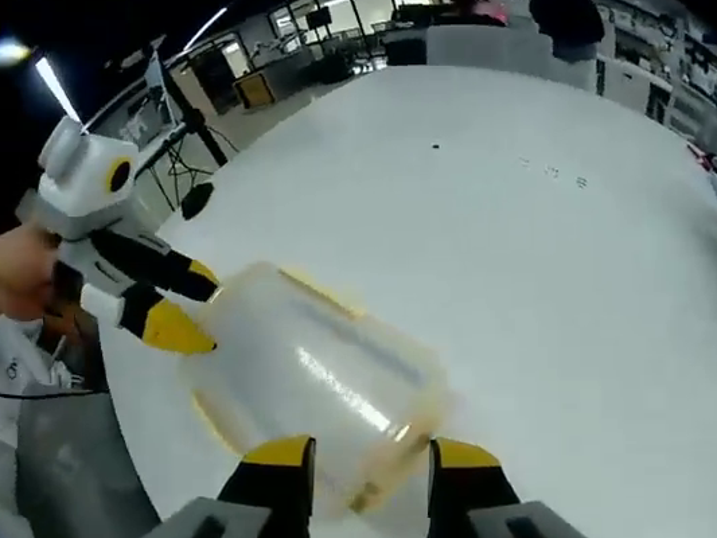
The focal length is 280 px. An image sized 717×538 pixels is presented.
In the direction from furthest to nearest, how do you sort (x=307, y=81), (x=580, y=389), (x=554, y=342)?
(x=307, y=81) > (x=554, y=342) > (x=580, y=389)

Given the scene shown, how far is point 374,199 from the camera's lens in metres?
0.337

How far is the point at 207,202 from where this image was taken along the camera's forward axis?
0.506 m

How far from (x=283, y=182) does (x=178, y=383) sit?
0.336 meters

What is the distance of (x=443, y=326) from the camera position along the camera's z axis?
8.41 inches

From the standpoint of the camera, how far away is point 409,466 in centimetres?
15.5

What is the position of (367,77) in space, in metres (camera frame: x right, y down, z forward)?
(0.027, -0.655, 0.800)

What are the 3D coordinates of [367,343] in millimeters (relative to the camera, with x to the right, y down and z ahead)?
(7, 59, 220)

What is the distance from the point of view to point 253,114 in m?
4.006

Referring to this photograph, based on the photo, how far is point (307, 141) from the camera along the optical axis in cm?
52.3

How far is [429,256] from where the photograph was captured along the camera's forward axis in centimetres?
26.0

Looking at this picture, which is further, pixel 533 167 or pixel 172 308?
pixel 533 167

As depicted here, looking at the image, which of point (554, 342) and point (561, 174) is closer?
point (554, 342)

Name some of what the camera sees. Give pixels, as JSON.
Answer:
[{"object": "container", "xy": [311, 375]}]

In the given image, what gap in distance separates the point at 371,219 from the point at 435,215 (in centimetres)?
7.0

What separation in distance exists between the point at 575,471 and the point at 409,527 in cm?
12.3

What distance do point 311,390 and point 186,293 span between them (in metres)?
0.133

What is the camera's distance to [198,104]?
14.293 ft
